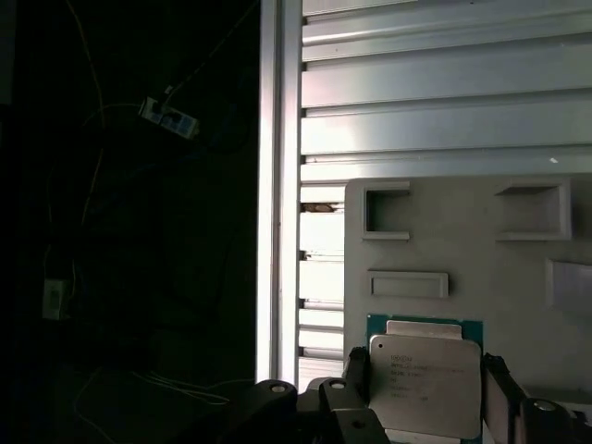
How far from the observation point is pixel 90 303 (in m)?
1.304

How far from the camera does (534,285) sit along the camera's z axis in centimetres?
25.4

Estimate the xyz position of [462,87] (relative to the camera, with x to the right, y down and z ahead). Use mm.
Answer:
(127, -108, 276)

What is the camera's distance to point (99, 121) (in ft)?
4.309

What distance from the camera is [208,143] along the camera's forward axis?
1203 millimetres

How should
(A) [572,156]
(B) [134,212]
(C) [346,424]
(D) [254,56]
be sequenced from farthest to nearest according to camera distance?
(B) [134,212] → (D) [254,56] → (A) [572,156] → (C) [346,424]

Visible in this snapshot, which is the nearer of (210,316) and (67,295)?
(210,316)

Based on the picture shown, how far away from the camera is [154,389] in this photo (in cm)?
123.8

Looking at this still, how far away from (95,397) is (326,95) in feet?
4.683

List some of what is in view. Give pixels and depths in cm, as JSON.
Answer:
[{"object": "grey tray", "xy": [518, 278], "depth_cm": 25.7}, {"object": "cpu", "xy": [427, 389], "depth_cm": 14.6}]

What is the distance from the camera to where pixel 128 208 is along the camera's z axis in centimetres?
127.0

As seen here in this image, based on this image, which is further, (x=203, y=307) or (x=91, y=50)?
(x=91, y=50)

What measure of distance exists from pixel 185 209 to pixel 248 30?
61.6 centimetres

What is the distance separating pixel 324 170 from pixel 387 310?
0.399 feet

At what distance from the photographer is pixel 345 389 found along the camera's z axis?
4.57 inches

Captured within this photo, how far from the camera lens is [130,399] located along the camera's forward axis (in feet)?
4.136

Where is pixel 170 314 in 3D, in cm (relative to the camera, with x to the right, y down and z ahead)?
(-41.3, 28.4, 122.2)

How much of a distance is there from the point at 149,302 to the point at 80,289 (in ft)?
0.965
